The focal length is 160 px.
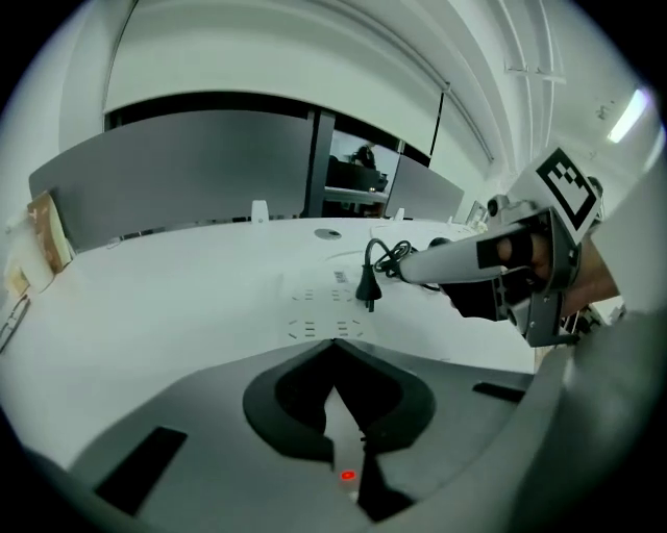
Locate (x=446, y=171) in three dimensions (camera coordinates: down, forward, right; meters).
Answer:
(-0.814, 1.063, 1.003)

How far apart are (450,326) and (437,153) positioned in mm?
1343

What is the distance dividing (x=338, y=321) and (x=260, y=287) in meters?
0.109

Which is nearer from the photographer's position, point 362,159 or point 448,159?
point 362,159

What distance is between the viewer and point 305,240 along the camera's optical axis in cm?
33.0

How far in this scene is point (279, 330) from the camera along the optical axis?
0.150m

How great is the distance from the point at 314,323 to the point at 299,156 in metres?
0.366

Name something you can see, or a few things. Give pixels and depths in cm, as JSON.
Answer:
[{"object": "white power strip", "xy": [329, 313], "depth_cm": 17.9}]

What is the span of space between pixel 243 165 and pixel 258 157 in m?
0.038

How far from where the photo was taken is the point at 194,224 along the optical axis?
298 mm

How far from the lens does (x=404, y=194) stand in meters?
0.569

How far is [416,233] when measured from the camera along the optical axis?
52.5cm

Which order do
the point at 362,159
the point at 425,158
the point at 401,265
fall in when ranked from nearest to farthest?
the point at 401,265, the point at 362,159, the point at 425,158

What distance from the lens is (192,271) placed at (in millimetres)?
191

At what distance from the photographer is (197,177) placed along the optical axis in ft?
0.804

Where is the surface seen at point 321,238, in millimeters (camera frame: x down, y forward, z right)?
(-59, 351, -21)

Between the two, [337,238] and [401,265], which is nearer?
[401,265]

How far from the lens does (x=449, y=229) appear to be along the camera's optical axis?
763 millimetres
